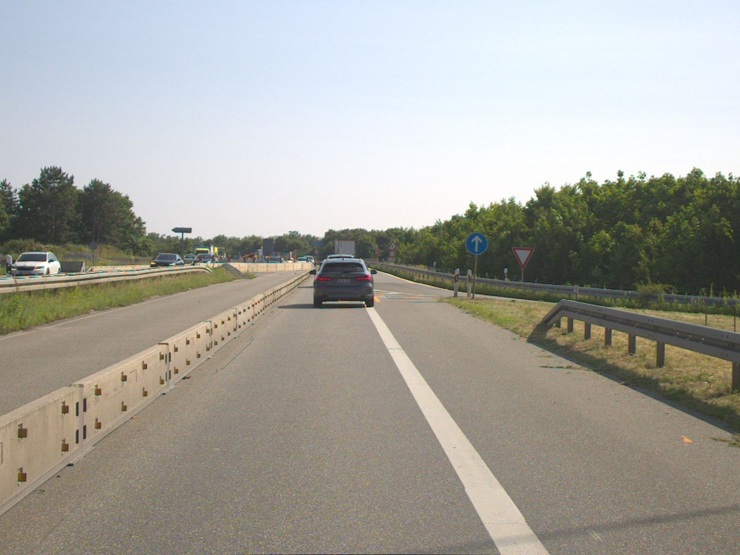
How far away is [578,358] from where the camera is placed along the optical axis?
2347cm

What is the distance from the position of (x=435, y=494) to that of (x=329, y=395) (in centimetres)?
713

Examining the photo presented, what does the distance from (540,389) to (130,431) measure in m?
6.09

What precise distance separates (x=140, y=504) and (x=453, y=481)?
2.24 meters

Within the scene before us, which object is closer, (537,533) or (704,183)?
(537,533)

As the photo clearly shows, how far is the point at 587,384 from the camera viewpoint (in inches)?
737

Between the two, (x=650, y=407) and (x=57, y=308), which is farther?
(x=57, y=308)

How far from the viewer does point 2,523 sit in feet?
28.5

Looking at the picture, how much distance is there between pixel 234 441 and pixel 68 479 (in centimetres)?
226

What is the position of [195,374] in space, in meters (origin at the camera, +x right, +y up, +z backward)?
(-2.12, -1.17, -19.19)

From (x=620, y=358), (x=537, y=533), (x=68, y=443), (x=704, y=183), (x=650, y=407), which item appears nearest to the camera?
(x=537, y=533)

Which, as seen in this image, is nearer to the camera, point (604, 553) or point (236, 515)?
point (604, 553)

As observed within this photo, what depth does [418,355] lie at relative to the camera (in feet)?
78.3

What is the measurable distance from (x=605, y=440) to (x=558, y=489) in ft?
9.08

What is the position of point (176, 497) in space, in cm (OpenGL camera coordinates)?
(-118, -134, -968)

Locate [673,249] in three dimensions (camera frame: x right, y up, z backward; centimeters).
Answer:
(1356, 123, -7098)

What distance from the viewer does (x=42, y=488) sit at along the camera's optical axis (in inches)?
384

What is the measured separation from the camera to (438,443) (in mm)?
12811

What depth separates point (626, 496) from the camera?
400 inches

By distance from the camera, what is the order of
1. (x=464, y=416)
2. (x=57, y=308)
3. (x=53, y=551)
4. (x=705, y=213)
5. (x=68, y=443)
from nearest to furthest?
1. (x=53, y=551)
2. (x=68, y=443)
3. (x=464, y=416)
4. (x=57, y=308)
5. (x=705, y=213)

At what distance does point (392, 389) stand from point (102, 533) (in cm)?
972

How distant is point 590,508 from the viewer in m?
9.62

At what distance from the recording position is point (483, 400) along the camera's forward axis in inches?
656
